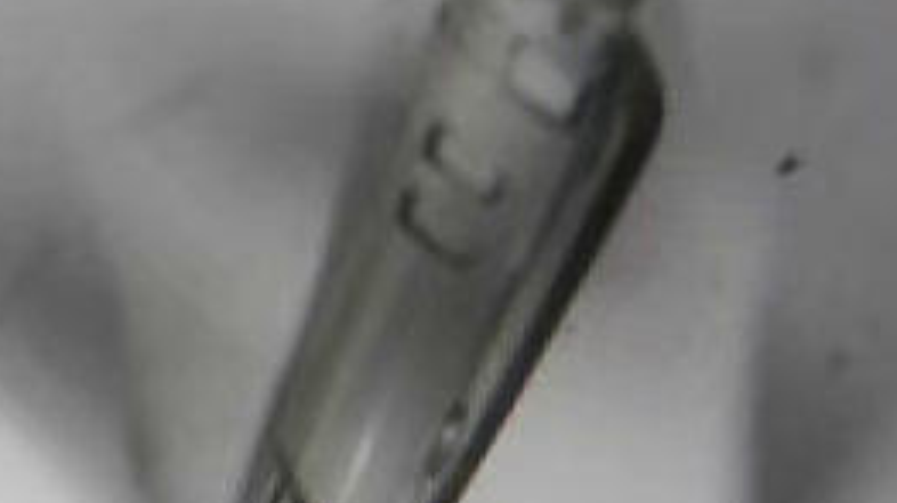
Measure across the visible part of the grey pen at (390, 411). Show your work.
Actual size ≈ 1.6 cm
Opposite edges: (285, 363), (484, 454)
Size in the image = √((484 − 285)² + (454 − 363)²) = 219 px
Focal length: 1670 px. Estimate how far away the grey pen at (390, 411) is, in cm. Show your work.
Distance from the camera = focal length × actual size ÷ size in the image = 1670 × 1.6 ÷ 219 = 12.2 cm
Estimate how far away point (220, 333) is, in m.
0.12
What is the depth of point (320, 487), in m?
0.12
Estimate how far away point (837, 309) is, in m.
0.12
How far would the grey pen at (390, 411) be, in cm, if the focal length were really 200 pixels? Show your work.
Distance from the camera = focal length × actual size ÷ size in the image = 200 × 1.6 ÷ 219 = 1.5 cm
